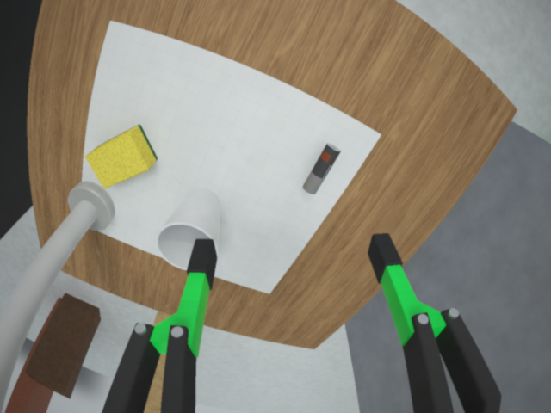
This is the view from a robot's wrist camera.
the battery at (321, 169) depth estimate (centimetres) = 35.2
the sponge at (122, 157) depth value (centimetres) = 32.1
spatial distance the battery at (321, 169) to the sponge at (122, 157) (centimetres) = 26.0
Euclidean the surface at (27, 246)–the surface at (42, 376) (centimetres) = 108.3
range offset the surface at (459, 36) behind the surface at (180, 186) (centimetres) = 53.6
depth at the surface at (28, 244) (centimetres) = 166.2
